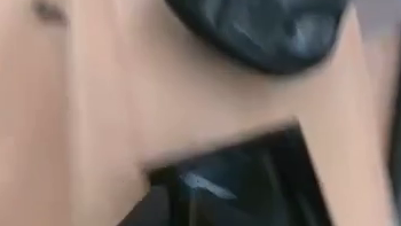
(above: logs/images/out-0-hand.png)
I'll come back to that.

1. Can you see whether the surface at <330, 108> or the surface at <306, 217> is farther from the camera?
The surface at <330, 108>
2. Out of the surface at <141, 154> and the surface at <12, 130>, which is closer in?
The surface at <141, 154>
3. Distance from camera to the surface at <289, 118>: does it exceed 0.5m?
No
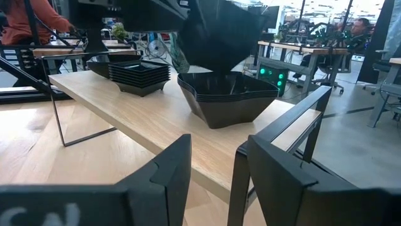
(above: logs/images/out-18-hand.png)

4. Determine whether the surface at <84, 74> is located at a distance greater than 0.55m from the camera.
No
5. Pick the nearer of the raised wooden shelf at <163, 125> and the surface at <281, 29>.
The raised wooden shelf at <163, 125>
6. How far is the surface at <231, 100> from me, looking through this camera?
0.191m
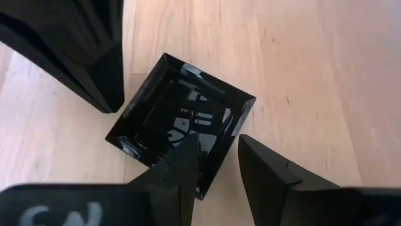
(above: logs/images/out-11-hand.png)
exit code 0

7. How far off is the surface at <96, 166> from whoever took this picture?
0.128m
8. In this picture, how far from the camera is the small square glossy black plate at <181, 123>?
0.129m
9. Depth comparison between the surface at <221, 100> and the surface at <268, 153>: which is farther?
The surface at <221, 100>
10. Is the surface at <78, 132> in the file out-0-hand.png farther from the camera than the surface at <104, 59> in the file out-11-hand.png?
Yes
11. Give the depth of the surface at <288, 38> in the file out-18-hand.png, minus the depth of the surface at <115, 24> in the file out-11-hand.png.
2.742m
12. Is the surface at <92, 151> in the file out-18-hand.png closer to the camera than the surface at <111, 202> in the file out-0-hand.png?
No
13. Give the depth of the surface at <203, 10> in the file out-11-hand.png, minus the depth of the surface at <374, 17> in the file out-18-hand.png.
-2.701m
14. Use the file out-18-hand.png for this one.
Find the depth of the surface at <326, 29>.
2.674m
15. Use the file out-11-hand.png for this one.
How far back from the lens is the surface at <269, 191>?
0.071m
